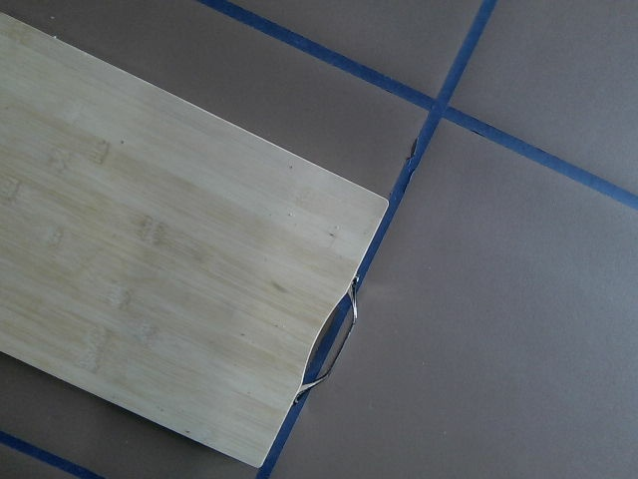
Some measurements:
**How far off is the spot at 341,117 from whoever took this picture?**
36.9 cm.

**Straight-line distance, the spot at 180,110 to the spot at 341,117?**
12.6 cm.

**the depth at the spot at 348,43?**
36.5 cm.

**what's the real distance the spot at 598,446 to the spot at 290,404**
26.5 cm.

**Depth of the spot at 131,91 from the viewer?**
35.9 cm.

**need distance the spot at 348,43 to the spot at 335,401**
29.1 cm.

